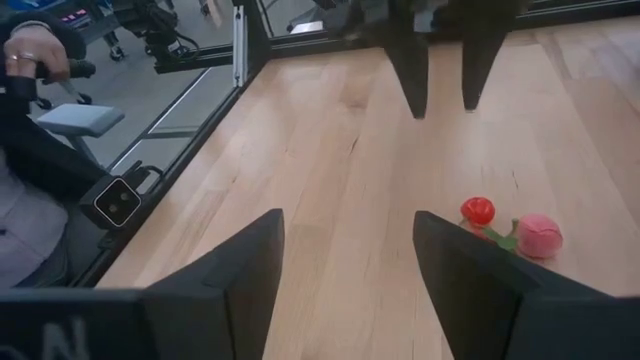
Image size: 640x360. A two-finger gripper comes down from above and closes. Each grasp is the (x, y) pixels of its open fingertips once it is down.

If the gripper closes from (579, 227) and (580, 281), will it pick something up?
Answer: No

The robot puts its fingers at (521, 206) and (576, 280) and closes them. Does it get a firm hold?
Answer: Yes

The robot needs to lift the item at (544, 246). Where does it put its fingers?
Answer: [[519, 204], [536, 285]]

